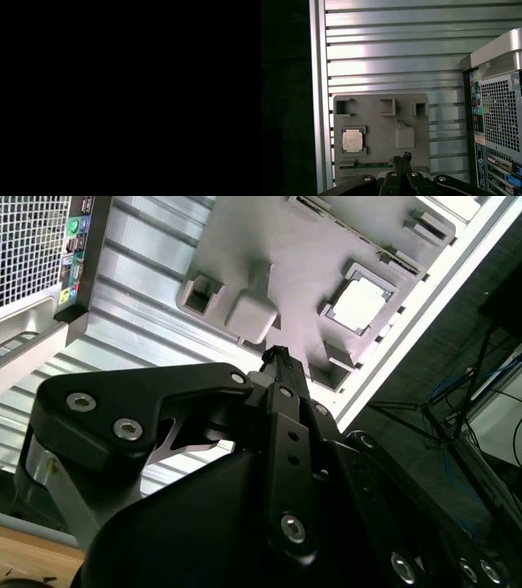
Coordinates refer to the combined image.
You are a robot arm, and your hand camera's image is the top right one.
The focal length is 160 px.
Is the cpu at (352,140) further back in the scene than the computer case at (499,119)?
[A] No
[B] Yes
[B]
I'd like to know the distance between the computer case at (499,119) and the cpu at (352,140).
[A] 129.4 cm
[B] 273.6 cm
[C] 29.0 cm
[D] 61.2 cm
[C]
What's the depth of the point at (360,15) in this frame?
[A] 25.8 cm
[B] 38.4 cm
[B]
distance camera the ribbed table at (383,53)
[A] 38.3 cm
[B] 76.9 cm
[C] 154.5 cm
[D] 310.3 cm
[A]
I'd like the distance from the camera to the point at (321,139).
[A] 25.6 cm
[B] 37.5 cm
[B]
The point at (306,66) or the point at (515,21), which one's closer?
[A] the point at (515,21)
[B] the point at (306,66)
[A]
How far is the point at (311,156) from where the picture was taken?
[A] 466.4 cm
[B] 235.7 cm
[C] 119.1 cm
[D] 922.9 cm
[C]
how far away is the point at (280,27) from the camera in this shot
[A] 266.7 cm
[B] 121.3 cm
[B]
